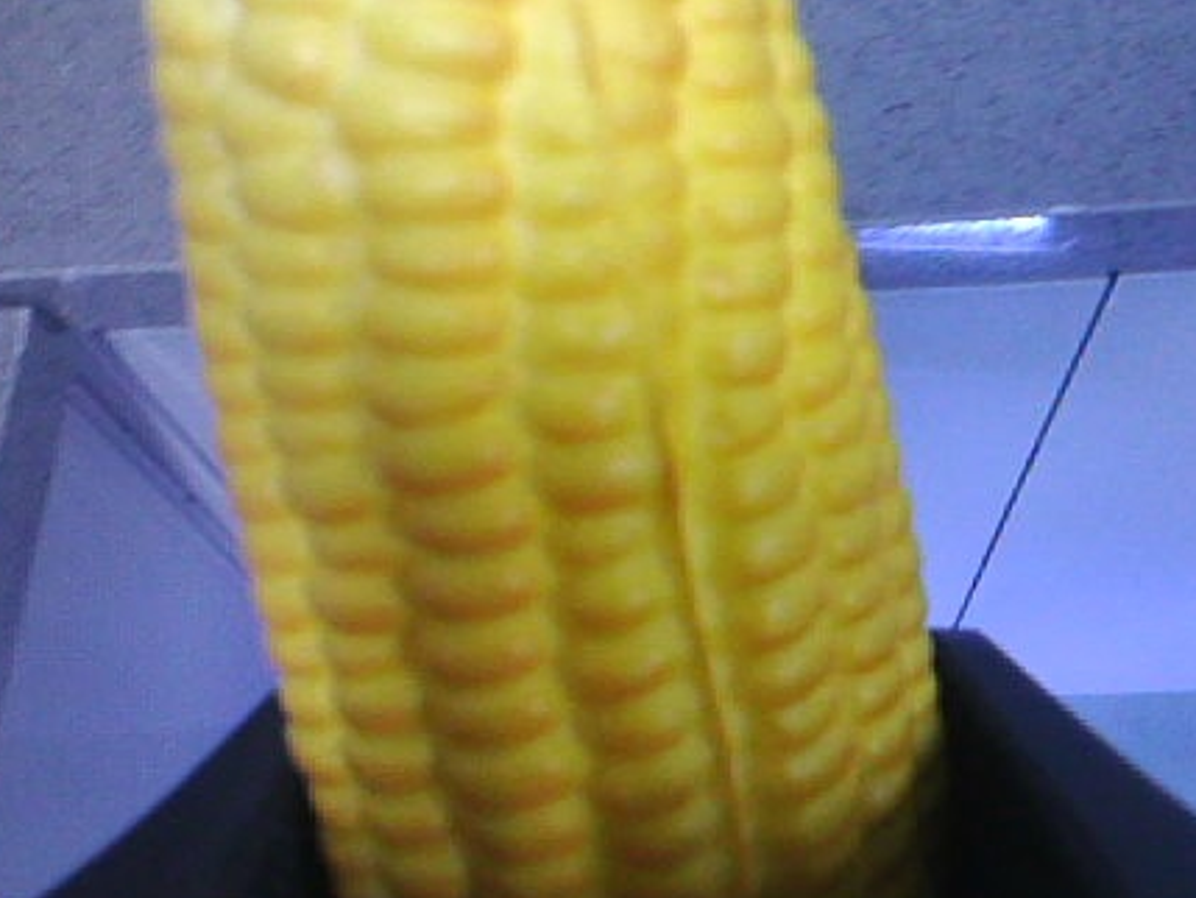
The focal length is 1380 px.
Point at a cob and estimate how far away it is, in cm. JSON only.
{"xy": [545, 372], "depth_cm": 8.1}
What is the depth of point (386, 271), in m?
0.079
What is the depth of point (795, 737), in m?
0.090
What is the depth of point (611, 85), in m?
0.080
